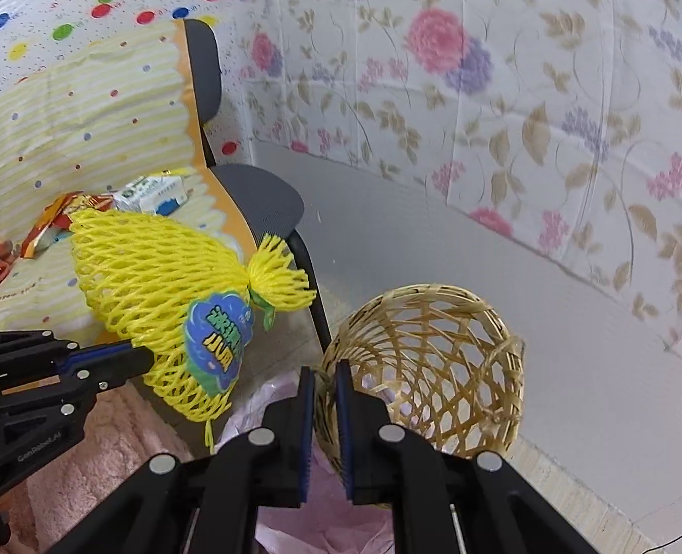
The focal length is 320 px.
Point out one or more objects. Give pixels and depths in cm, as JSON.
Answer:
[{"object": "blue-green label", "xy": [217, 343], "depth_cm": 17.8}]

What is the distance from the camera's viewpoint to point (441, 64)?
14.97 inches

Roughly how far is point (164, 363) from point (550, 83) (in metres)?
0.491

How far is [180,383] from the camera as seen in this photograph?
0.165 metres

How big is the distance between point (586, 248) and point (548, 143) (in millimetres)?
149

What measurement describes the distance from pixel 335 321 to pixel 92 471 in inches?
28.83

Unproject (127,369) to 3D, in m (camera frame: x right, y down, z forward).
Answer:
(-0.118, 0.050, 0.141)

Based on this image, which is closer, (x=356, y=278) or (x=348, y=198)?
(x=348, y=198)

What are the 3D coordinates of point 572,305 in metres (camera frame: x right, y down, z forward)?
(0.356, 0.036, 0.389)

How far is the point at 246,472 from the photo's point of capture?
0.061 meters

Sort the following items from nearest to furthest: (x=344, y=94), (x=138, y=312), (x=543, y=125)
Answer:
1. (x=138, y=312)
2. (x=543, y=125)
3. (x=344, y=94)

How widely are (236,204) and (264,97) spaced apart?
54.0 centimetres

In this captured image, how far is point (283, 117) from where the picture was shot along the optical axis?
2.372ft

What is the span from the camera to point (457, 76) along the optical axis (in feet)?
1.224

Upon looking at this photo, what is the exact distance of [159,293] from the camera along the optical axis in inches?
6.44

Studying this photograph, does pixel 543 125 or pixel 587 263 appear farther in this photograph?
pixel 587 263

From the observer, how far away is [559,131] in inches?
11.97

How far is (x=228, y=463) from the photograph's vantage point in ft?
0.206
